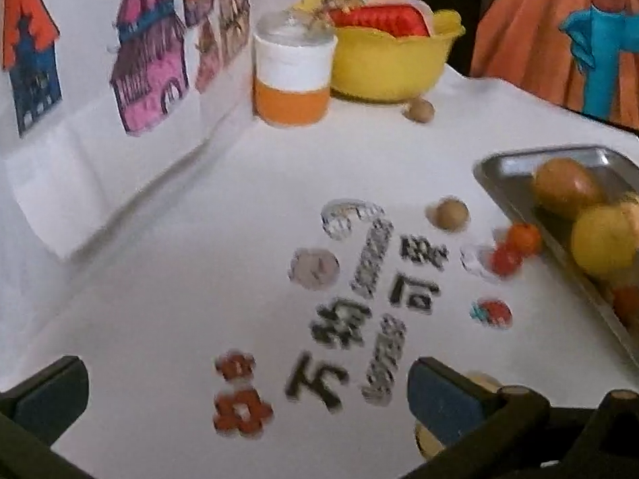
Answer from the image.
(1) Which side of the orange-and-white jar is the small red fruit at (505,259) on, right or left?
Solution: Right.
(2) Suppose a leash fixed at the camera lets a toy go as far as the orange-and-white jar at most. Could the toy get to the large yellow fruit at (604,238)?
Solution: Yes.
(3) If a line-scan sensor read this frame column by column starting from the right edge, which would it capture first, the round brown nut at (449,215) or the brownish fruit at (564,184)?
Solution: The brownish fruit.
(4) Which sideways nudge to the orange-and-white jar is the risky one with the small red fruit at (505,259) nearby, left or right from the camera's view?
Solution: Right.
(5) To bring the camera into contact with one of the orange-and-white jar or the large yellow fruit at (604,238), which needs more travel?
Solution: The orange-and-white jar.
